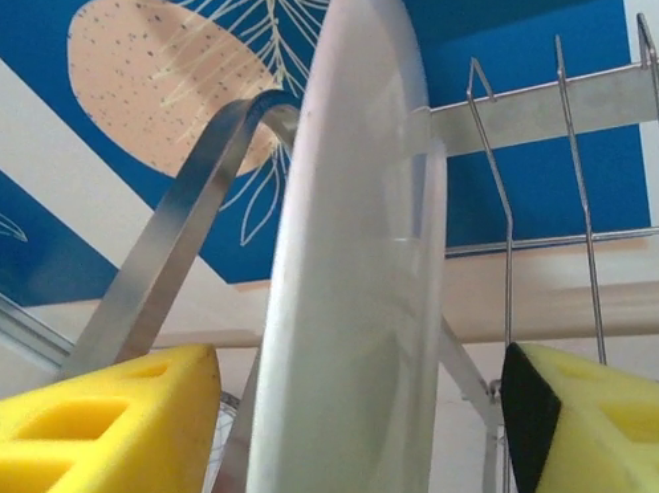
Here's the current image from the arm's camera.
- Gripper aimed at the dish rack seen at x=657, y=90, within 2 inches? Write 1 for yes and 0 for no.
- 0
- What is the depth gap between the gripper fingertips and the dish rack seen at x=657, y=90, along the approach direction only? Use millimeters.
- It's 126 millimeters.
